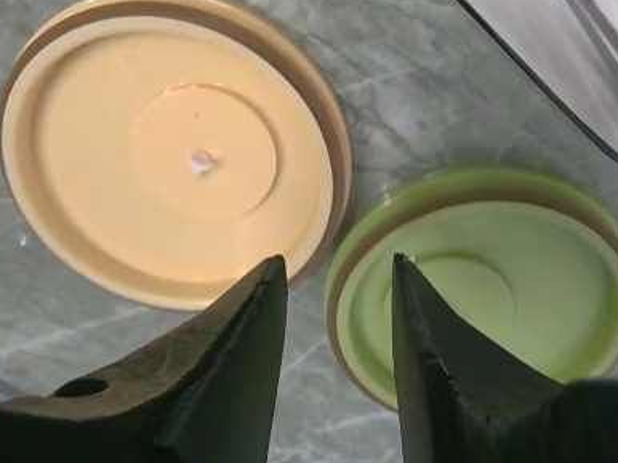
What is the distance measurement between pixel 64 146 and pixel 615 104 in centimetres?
16.8

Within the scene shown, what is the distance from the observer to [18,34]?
0.198 m

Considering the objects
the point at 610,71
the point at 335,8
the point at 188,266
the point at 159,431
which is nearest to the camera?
the point at 159,431

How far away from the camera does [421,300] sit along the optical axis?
0.368 feet

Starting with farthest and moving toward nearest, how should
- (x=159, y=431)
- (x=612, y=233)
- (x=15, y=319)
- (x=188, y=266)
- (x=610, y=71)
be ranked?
1. (x=15, y=319)
2. (x=188, y=266)
3. (x=612, y=233)
4. (x=610, y=71)
5. (x=159, y=431)

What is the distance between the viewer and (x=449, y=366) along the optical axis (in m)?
0.084

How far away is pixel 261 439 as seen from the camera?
12.6 cm

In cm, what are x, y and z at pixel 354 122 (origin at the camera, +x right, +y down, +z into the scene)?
(1.5, -3.5, 20.3)

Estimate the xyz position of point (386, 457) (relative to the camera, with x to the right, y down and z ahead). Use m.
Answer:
(0.036, 0.104, 0.294)

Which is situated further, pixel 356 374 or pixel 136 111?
pixel 356 374

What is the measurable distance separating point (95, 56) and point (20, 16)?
2.8 cm

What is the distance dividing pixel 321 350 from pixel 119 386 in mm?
188

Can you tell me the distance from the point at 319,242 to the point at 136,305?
0.088 m

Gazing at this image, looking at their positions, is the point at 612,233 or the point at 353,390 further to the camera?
the point at 353,390

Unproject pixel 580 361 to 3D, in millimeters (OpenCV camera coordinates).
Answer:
(103, 50, 235)

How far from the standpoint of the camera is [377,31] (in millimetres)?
186

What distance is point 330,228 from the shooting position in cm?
21.1

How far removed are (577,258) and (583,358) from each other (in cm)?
4.7

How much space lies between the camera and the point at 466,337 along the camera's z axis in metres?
0.095

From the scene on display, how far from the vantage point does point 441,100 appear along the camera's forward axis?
0.196 meters

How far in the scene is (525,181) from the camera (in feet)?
0.660

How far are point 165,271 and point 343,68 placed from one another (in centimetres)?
9.9
